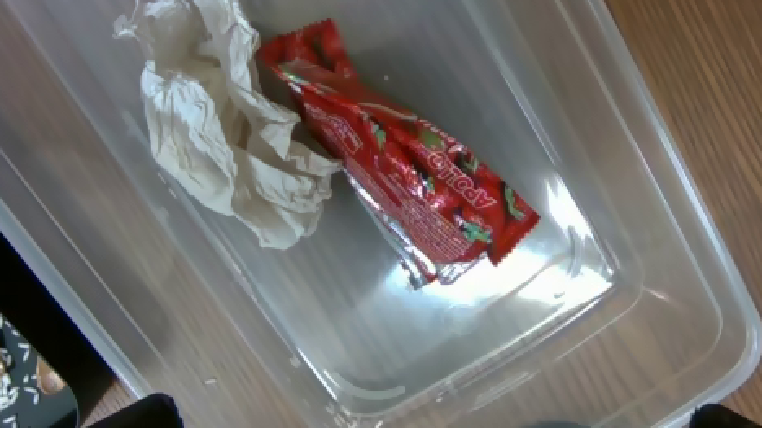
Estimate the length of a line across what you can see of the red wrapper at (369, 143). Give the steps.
True size ≈ 12.9 cm
Edge pixels: (268, 42), (482, 256)
Size in pixels = √((482 - 268)² + (256 - 42)²) = 303 px
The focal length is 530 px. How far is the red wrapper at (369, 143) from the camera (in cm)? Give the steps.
Depth = focal length × true size / size in pixels = 530 × 12.9 / 303 = 22.6 cm
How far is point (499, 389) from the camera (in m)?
0.290
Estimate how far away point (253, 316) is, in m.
0.275
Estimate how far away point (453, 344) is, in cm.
28.4
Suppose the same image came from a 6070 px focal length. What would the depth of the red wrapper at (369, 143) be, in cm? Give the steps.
Depth = focal length × true size / size in pixels = 6070 × 12.9 / 303 = 258.4 cm
